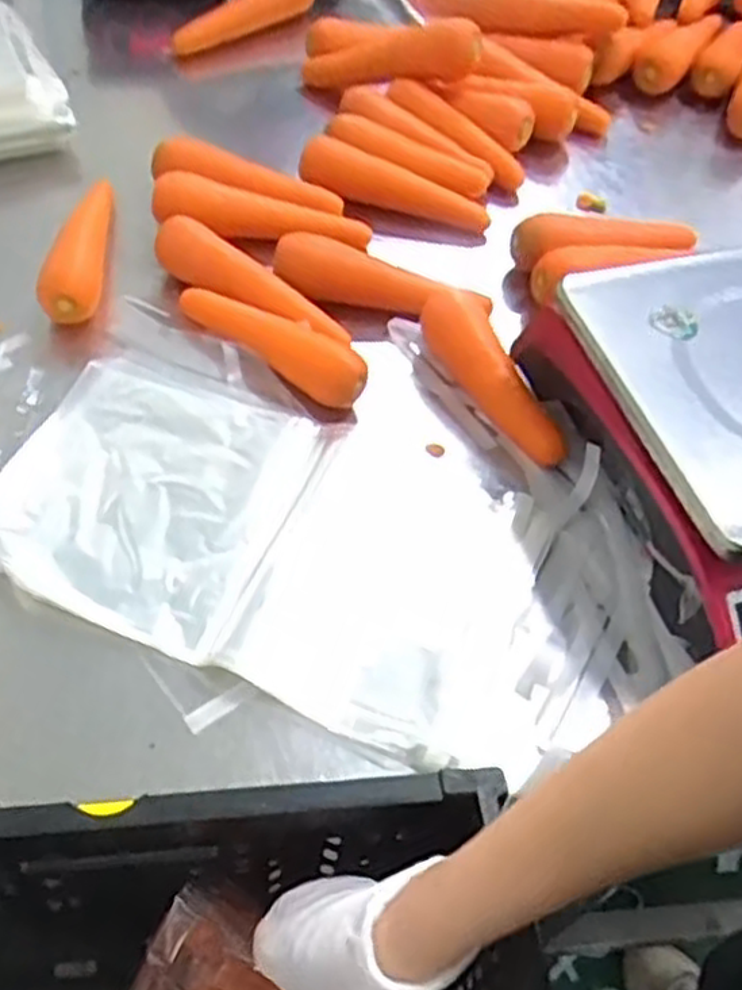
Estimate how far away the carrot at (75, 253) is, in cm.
71.4
